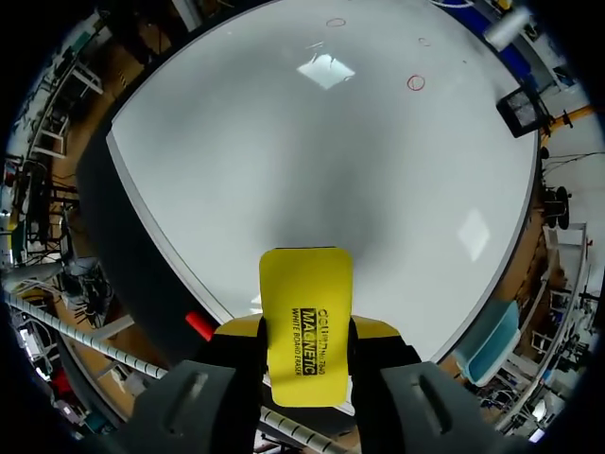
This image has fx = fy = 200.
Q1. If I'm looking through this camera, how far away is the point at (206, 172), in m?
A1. about 0.170 m

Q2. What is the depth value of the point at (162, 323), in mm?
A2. about 169 mm

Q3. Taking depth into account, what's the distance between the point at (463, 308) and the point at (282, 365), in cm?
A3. about 22.3 cm

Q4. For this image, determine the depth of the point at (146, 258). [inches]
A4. about 6.6 in

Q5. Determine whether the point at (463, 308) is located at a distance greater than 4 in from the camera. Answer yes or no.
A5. yes

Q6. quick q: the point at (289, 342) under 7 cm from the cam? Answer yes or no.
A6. no

